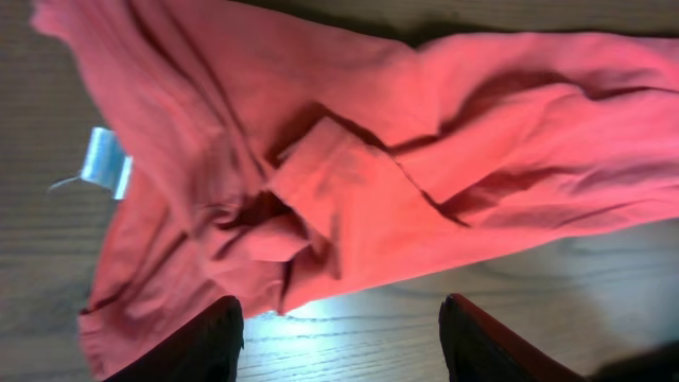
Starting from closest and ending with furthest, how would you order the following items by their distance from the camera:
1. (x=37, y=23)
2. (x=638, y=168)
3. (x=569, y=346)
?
(x=37, y=23) < (x=638, y=168) < (x=569, y=346)

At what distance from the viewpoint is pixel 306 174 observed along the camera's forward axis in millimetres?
201

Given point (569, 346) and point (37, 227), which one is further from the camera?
point (569, 346)

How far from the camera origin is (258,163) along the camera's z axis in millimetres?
212

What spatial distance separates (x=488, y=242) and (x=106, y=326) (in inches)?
10.81

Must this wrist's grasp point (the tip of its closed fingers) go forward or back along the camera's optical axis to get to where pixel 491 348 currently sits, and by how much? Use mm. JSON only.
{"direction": "back", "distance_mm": 30}

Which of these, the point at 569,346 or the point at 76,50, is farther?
the point at 569,346

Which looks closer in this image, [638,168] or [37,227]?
[37,227]

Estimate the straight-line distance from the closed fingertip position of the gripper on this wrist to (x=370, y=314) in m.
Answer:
0.190

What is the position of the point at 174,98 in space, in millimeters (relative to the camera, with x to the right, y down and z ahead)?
(-91, -51, 187)

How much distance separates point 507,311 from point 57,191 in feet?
1.161

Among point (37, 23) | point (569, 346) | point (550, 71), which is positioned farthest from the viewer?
point (569, 346)

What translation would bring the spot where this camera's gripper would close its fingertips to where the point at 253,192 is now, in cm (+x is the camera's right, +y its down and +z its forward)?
(-5.4, -3.3, 11.8)

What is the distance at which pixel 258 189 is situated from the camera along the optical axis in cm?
21.3

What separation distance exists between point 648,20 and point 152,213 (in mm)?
415

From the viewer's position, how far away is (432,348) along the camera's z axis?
0.977 ft

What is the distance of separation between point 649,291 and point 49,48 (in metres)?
0.549

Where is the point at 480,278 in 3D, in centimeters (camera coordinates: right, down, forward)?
(12.0, 7.6, 29.6)

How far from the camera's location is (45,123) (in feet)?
0.615

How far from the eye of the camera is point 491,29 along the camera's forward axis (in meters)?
0.250

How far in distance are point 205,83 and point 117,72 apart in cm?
4.4

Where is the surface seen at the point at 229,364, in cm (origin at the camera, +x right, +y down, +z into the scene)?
(-2.8, 4.4, 8.6)

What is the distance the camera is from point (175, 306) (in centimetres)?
22.6

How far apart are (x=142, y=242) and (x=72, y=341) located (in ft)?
0.254

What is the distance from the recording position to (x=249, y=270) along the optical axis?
0.218m

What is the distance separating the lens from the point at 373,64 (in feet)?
0.705

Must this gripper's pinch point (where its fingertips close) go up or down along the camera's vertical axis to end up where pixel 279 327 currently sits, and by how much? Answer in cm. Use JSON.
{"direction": "down", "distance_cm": 6.7}
